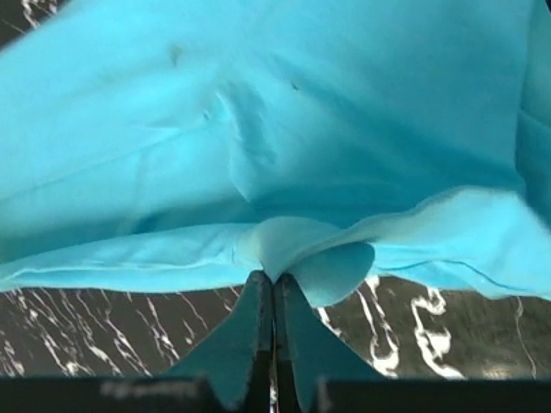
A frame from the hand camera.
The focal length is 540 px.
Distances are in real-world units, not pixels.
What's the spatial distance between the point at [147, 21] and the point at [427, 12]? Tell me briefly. Somewhere around 7 inches.
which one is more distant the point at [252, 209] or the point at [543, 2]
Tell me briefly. The point at [252, 209] is the farther one.
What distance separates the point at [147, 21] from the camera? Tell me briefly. Its depth is about 13 inches.
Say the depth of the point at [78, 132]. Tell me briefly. Its depth is about 16 inches.
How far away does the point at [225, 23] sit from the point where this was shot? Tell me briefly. That's 12 inches.
